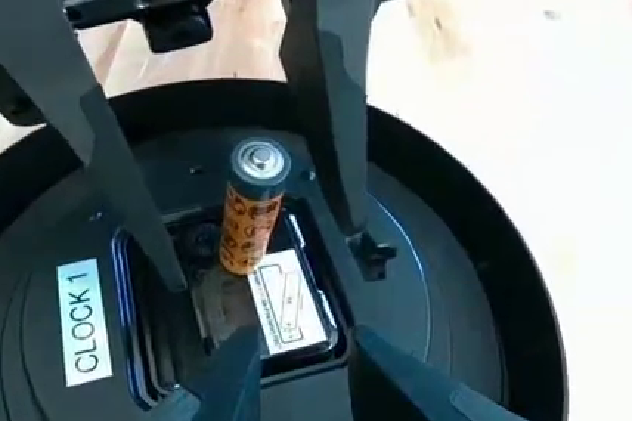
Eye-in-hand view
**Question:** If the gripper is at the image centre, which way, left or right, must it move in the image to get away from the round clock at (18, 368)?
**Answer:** right

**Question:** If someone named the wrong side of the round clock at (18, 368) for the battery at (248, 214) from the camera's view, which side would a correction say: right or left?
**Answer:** right

